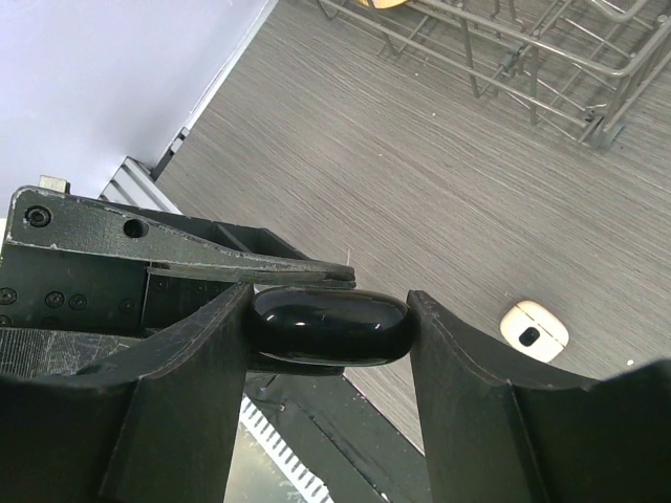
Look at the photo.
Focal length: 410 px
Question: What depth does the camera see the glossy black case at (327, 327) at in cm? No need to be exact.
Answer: 12

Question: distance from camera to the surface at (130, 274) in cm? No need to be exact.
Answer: 17

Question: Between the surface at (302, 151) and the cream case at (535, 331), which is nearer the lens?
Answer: cream case at (535, 331)

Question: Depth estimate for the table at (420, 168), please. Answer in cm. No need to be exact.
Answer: 45

